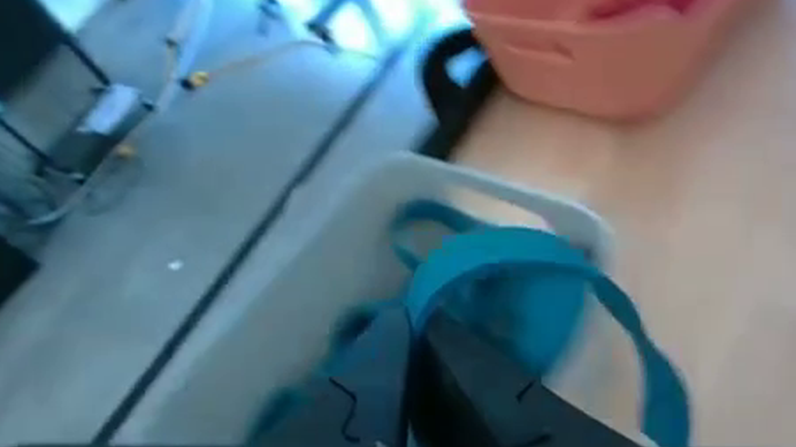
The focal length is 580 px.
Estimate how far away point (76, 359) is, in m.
1.929
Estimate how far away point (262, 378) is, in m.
0.293
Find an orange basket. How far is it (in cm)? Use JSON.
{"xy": [602, 6], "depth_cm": 42.1}
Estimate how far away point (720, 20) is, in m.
0.323
